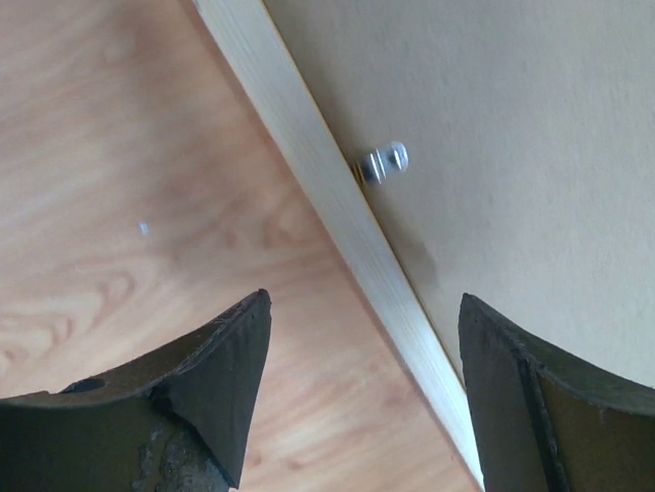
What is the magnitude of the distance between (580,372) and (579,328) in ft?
0.416

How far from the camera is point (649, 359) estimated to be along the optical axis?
0.203 metres

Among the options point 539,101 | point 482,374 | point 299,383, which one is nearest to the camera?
point 482,374

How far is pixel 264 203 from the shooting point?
0.150m

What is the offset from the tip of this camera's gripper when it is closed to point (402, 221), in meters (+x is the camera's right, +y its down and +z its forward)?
(0.015, -0.027, 0.008)

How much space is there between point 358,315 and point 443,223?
5.0 cm

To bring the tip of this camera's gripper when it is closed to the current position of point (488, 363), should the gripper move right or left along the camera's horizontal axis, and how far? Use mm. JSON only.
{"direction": "right", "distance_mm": 29}

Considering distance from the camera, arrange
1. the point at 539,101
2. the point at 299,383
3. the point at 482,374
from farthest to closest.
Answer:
the point at 299,383 > the point at 539,101 > the point at 482,374

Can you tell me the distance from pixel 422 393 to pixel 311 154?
12.6 centimetres

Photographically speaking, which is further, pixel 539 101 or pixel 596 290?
pixel 596 290

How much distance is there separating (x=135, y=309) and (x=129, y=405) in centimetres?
11.2

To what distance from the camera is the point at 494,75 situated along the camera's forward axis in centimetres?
13.4

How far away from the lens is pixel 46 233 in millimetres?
149

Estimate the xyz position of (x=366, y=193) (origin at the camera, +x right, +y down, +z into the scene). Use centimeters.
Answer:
(1.4, -1.8, 15.0)

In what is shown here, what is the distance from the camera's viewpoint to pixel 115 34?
0.406ft

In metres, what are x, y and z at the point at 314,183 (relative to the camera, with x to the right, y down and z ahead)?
(-0.004, -0.020, 0.143)

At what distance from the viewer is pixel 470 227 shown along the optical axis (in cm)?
15.9

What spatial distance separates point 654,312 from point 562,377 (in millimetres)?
154

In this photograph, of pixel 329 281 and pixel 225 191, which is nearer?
pixel 225 191

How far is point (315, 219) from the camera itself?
0.509 feet

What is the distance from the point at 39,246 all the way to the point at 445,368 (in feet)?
0.516

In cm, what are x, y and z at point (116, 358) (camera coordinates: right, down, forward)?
(-8.1, 4.3, 17.6)

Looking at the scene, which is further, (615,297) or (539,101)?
(615,297)

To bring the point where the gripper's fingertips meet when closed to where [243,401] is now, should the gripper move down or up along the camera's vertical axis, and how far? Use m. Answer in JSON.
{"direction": "down", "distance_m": 0.021}

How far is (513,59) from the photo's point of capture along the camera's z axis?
132mm

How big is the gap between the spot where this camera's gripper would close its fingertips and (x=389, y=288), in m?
0.019

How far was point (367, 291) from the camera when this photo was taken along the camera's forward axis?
164mm
